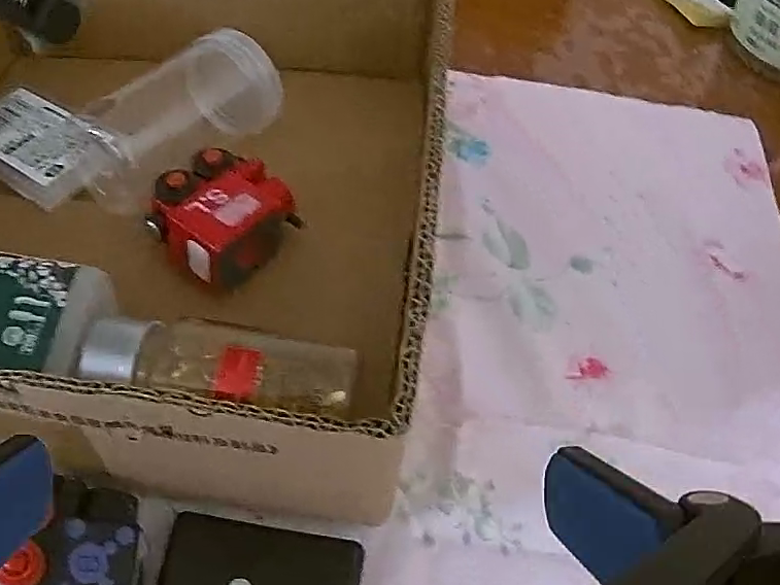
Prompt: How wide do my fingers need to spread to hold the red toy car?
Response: Measured across, the red toy car comes to 53 mm.

